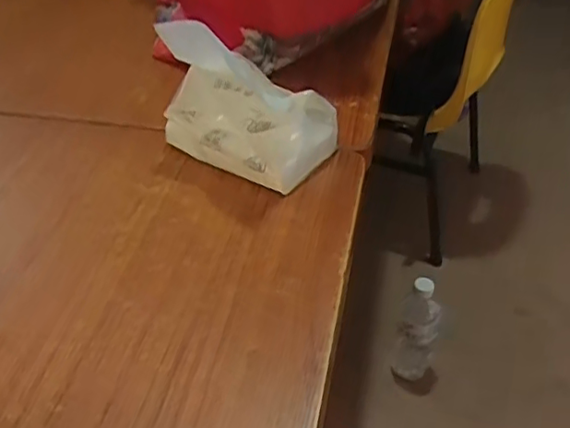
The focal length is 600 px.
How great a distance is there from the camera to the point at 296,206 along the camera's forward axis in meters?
0.480

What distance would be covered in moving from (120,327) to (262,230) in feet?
0.429

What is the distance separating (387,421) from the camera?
1043mm

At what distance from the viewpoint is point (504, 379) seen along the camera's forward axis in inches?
44.46

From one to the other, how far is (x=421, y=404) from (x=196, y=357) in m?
0.771

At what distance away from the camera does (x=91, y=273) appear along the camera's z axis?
0.427 m

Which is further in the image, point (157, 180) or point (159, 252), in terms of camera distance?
point (157, 180)

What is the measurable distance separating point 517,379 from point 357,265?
37.8cm

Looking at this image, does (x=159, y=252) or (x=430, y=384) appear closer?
(x=159, y=252)

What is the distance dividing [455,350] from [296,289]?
77.5 centimetres

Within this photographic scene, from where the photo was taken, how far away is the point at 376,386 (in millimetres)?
1049

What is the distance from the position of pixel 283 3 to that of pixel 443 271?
77.2 centimetres

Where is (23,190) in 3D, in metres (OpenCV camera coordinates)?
(-0.221, -0.020, 0.503)

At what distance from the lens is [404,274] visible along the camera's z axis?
50.08 inches

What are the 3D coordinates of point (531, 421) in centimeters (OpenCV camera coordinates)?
(47.8, 40.1, 115.3)

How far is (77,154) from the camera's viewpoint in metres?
0.538

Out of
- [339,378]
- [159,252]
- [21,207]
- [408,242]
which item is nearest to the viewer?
[159,252]

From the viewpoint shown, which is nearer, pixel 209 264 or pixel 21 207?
pixel 209 264

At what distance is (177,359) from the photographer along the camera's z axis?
0.369m

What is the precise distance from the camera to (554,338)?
115.7 centimetres

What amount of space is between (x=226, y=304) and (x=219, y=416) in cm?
8.3

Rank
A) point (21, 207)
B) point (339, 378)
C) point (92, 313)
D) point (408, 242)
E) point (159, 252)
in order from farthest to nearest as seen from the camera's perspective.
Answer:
1. point (408, 242)
2. point (339, 378)
3. point (21, 207)
4. point (159, 252)
5. point (92, 313)

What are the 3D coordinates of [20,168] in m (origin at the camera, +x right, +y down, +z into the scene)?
(-0.232, -0.040, 0.524)
